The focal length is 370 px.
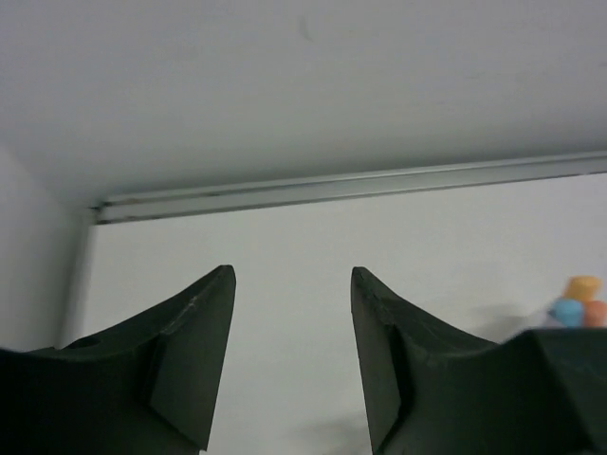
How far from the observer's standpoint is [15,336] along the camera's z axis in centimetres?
43.3

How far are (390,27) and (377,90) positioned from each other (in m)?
0.08

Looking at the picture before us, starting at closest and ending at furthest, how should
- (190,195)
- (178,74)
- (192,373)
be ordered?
1. (192,373)
2. (178,74)
3. (190,195)

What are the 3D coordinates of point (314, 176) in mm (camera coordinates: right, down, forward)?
(12, -81, 543)

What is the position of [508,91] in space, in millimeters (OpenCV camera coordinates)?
(273, -190, 494)

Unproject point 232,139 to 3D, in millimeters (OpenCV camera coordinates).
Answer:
(-98, -124, 495)

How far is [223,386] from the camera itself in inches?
15.33

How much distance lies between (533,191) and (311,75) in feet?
1.17

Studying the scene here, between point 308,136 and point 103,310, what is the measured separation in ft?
1.10

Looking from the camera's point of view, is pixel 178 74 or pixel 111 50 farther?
pixel 178 74

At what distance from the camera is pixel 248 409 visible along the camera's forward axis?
379 millimetres

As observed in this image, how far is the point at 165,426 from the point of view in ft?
0.26

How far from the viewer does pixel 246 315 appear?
427mm

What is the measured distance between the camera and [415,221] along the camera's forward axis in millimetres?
495

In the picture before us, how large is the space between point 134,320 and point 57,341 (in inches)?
20.89

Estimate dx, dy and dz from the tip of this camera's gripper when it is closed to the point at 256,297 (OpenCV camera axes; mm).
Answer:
(-53, 60, 288)

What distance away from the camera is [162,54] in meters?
0.38

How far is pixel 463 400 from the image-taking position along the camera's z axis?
5.0cm

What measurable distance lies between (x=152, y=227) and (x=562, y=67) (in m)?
0.57

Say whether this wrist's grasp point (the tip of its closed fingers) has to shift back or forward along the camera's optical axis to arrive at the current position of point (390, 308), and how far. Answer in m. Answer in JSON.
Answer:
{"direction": "back", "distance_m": 0.052}

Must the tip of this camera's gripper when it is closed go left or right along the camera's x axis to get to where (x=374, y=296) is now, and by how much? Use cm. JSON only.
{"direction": "right", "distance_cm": 2.5}

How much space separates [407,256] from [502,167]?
0.23m

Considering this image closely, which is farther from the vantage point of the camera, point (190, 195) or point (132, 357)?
point (190, 195)

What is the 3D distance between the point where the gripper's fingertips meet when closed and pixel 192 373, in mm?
63

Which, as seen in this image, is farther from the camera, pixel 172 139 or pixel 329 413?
pixel 172 139

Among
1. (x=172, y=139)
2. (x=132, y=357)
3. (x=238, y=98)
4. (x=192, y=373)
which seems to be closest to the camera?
(x=132, y=357)

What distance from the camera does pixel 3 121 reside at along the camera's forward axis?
417mm
